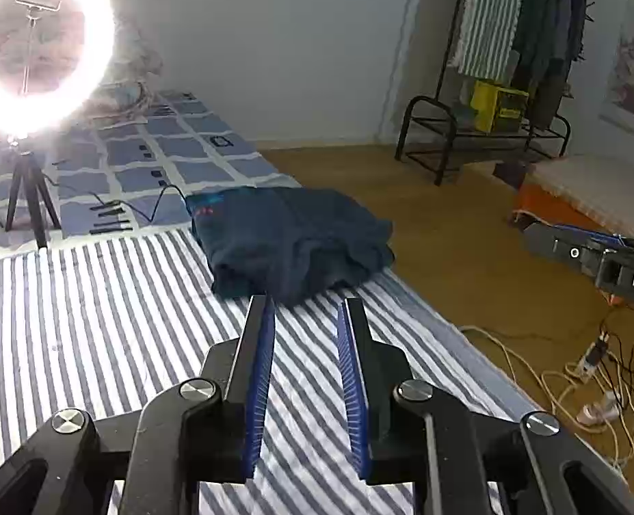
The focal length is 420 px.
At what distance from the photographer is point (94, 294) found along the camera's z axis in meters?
0.553

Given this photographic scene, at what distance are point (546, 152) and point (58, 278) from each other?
3.539 metres

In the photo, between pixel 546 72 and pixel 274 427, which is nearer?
pixel 274 427

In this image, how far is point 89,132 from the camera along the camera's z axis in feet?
3.596

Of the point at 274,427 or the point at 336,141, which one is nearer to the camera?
the point at 274,427

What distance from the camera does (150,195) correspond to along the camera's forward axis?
0.860 meters

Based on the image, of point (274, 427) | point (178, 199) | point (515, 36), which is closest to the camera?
point (274, 427)

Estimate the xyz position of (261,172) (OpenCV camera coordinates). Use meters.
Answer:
(-0.144, -0.220, 1.070)

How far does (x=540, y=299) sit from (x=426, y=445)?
159.1 centimetres

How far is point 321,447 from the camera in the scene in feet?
1.395

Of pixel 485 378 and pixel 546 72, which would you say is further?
pixel 546 72

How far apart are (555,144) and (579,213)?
6.177ft

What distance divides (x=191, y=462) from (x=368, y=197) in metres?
1.896

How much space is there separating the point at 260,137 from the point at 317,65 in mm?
492

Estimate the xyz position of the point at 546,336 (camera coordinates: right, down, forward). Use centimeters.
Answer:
(75.8, 28.1, 122.9)

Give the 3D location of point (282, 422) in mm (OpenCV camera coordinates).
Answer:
(-36, 185, 444)

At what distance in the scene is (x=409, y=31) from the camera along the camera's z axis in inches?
87.03

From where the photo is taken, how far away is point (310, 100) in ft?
7.092

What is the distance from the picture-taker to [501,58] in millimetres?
2124

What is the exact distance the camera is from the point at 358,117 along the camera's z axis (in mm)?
2384

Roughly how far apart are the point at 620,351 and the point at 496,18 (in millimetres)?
1849

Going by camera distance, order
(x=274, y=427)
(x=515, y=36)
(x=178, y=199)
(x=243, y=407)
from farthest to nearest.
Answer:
(x=515, y=36) → (x=178, y=199) → (x=274, y=427) → (x=243, y=407)

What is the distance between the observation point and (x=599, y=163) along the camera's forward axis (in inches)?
86.09
